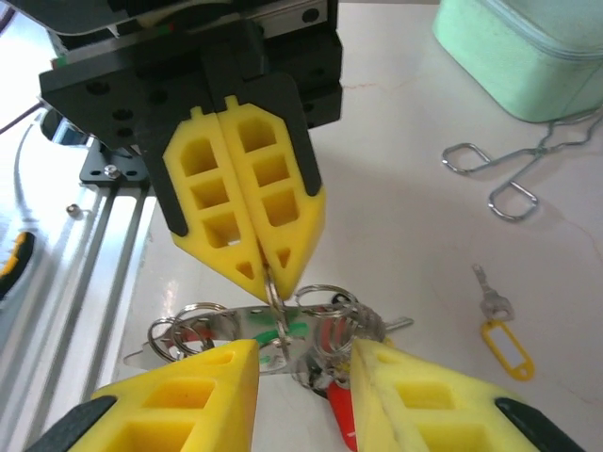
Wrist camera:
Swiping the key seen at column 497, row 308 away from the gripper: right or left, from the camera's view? right
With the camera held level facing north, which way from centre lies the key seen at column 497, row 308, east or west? east
